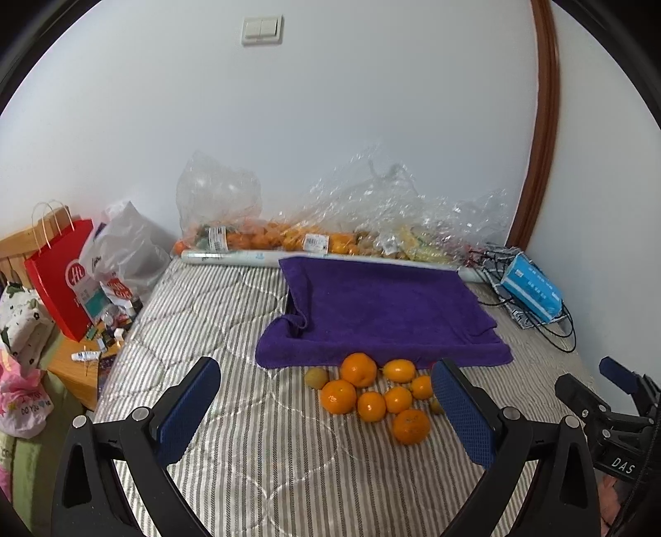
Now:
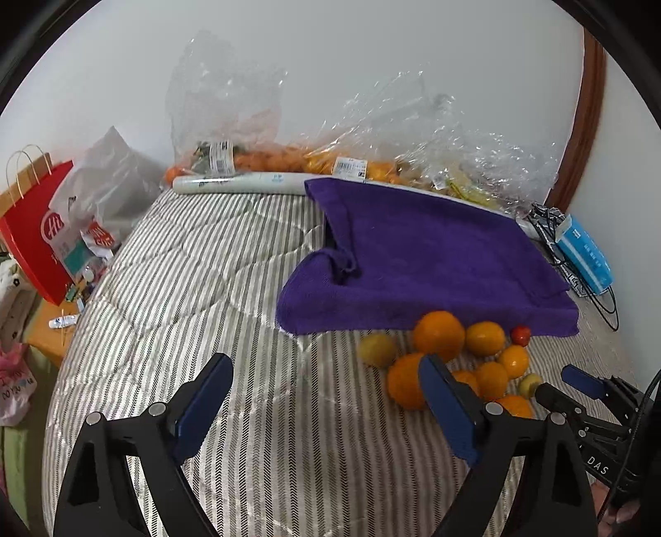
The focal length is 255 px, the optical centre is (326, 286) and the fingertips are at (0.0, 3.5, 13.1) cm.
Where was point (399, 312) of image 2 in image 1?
[336, 354]
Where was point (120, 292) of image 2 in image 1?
[149, 338]
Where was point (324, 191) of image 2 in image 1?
[291, 268]
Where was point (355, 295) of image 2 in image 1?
[306, 345]
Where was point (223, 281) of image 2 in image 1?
[222, 334]
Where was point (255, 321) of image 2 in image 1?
[242, 360]
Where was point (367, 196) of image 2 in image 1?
[325, 269]
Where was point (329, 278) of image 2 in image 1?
[286, 334]
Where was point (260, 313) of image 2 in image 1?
[246, 355]
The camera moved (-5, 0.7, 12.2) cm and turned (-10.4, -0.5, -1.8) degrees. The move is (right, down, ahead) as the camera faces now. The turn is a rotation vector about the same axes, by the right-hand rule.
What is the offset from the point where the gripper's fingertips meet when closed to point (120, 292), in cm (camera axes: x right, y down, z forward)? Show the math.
Same point in image 1: (149, 338)
Lens distortion: too large to triangulate
Depth ≈ 20.7 cm
Right of the camera ≈ -22.0 cm
Down from the camera ≈ 0.6 cm
From the fingertips = (right, down, depth) - fingertips = (-22.0, 0.6, 20.7) - (0.0, 3.5, 13.1) = (-22.0, -2.9, 7.6) cm
Between the fingers? no
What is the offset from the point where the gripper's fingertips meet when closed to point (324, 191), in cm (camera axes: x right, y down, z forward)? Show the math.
Same point in image 1: (291, 268)
Lens distortion: small
Without the rotation = (291, 268) rotated by (10.4, 0.5, 1.8) degrees = (294, 219)
Shift in x = 294 - 324 = -30 px
Pixels from centre = 294 - 326 = -32 px
Depth = (focal length × move right - pixels from centre × move ahead) / shift = (255 × (-5) - (-32) × 12.2) / (-30) = (-1275 - (-390.4)) / (-30) = -884.6 / (-30) = 29.5 cm
Right of the camera ≈ -0.2 cm
Down from the camera ≈ -11.6 cm
From the fingertips = (right, down, depth) - fingertips = (-0.2, -11.6, 29.5) - (0.0, 3.5, 13.1) = (-0.2, -15.1, 16.4) cm
Between the fingers? no
